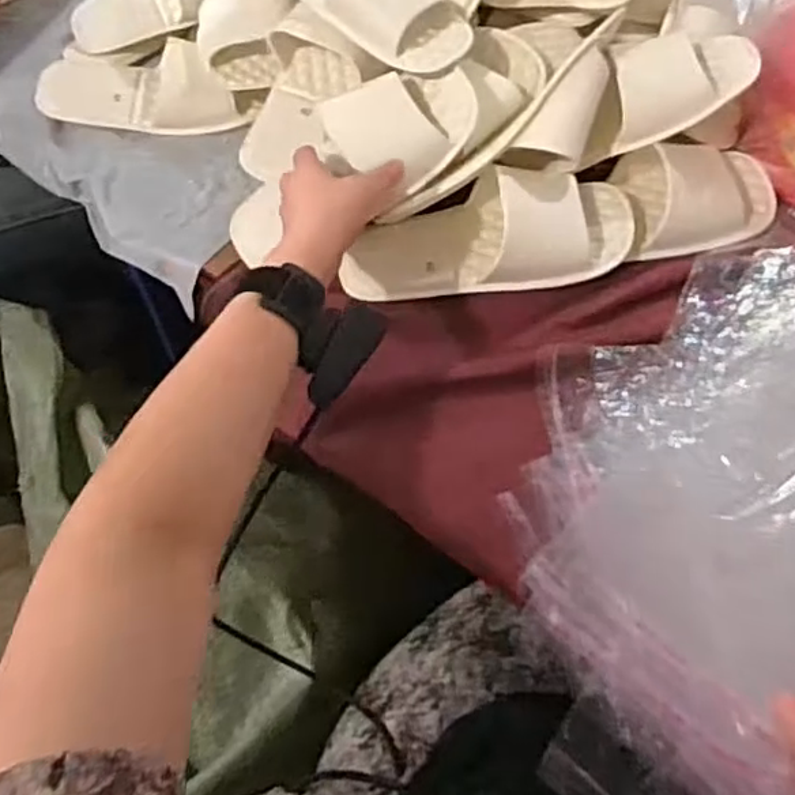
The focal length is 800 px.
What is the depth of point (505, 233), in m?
0.632
